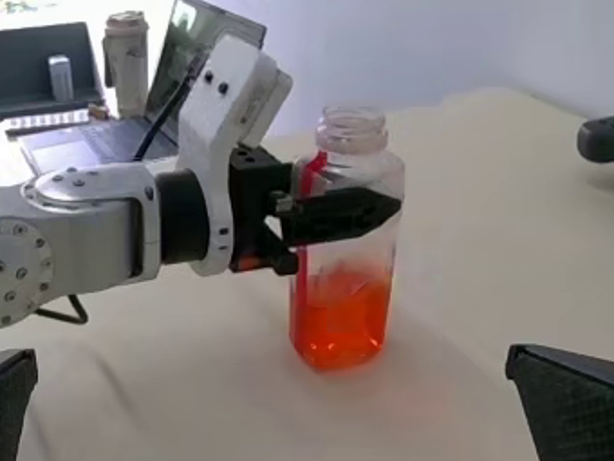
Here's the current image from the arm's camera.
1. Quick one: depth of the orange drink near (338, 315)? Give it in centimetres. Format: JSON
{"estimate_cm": 42.5}
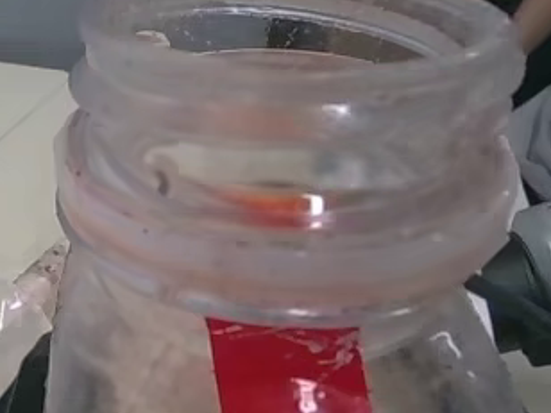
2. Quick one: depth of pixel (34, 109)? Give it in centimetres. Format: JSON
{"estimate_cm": 57.3}
